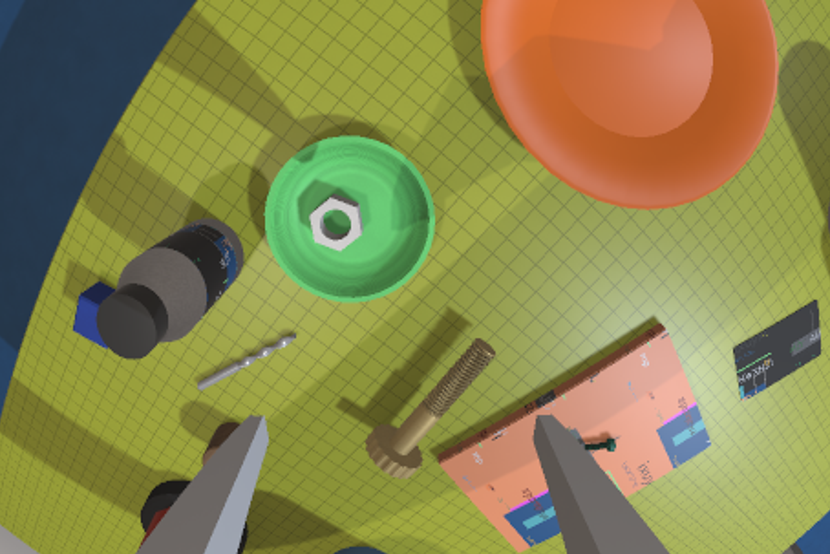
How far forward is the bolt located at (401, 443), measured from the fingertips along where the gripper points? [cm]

Looks like 11.1 cm.

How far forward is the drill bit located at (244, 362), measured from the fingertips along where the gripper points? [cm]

Looks like 13.4 cm.

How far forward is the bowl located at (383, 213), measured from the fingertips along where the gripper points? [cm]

Looks like 13.4 cm.

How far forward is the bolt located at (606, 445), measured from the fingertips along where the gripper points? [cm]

Looks like 12.0 cm.

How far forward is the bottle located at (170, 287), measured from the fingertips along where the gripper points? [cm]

Looks like 5.5 cm.

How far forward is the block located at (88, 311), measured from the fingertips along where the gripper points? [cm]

Looks like 11.2 cm.

